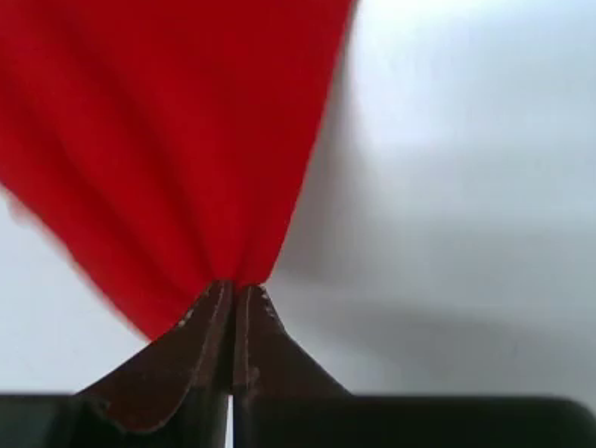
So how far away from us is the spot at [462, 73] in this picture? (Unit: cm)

Approx. 19.0 cm

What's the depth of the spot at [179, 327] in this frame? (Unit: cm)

Approx. 11.1 cm

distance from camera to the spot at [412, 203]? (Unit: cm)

Approx. 20.2 cm

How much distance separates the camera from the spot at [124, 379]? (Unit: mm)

Approx. 86 mm

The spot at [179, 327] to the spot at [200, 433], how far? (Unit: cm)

Approx. 2.8 cm

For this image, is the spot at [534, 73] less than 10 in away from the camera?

Yes

